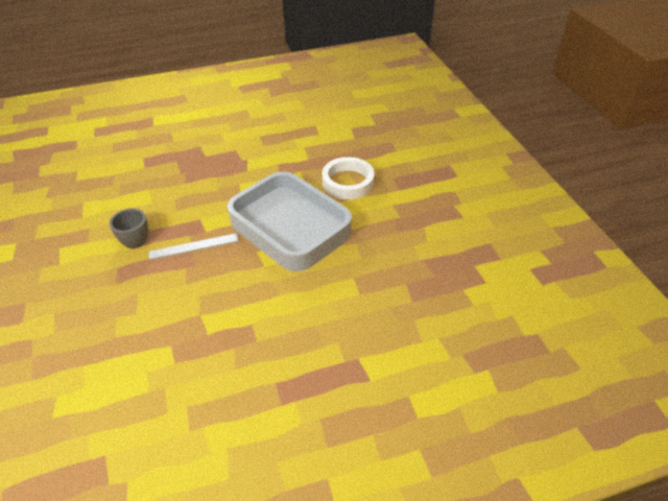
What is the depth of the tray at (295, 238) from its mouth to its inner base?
about 3 centimetres

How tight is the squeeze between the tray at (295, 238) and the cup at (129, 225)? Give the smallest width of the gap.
about 13 centimetres

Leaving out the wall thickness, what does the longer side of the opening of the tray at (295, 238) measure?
about 18 centimetres

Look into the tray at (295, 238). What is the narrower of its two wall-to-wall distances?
about 13 centimetres

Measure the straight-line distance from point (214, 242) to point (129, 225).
about 15 centimetres

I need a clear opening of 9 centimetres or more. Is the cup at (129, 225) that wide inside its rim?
no

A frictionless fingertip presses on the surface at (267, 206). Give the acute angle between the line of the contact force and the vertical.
about 0 deg

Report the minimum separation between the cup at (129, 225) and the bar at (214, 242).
about 2 centimetres

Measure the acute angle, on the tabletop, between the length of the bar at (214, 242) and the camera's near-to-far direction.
about 74 deg

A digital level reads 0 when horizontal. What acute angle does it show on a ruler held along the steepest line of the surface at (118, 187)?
about 0 deg

